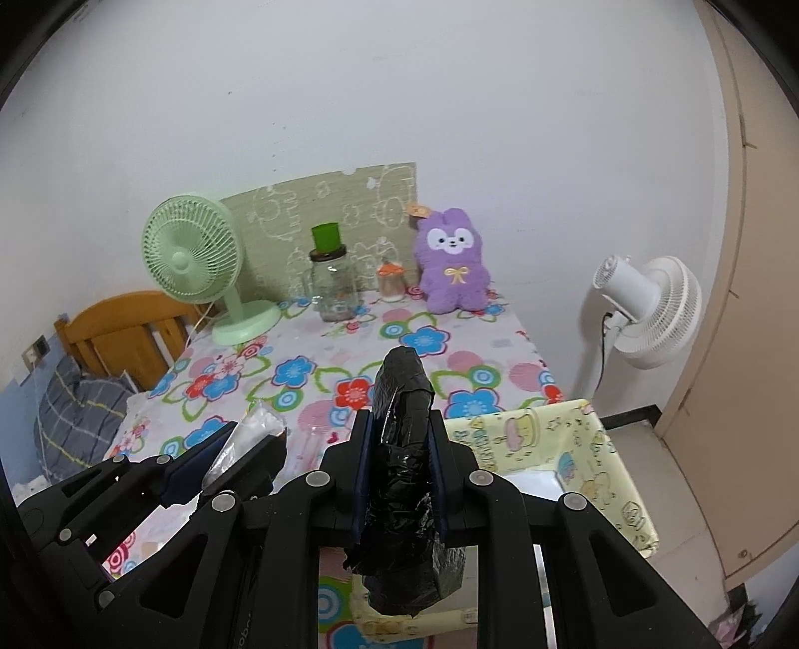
If the green fan @ 193,251 were nudged slightly to the left from the camera's view, would the green fan @ 193,251 and the purple plush toy end up further apart or closer together?
further apart
Which vertical edge of the frame is not the closest one to the yellow cartoon-print box @ 562,438, right or left?
left
Suppose a straight sweep across the picture passes the white fan @ 658,298 and then the purple plush toy. Does it end on the left or right side?
left
In a copy of this image mirrored left-to-right, is the white fan @ 658,298 to the left or right of the green fan @ 193,251?
left
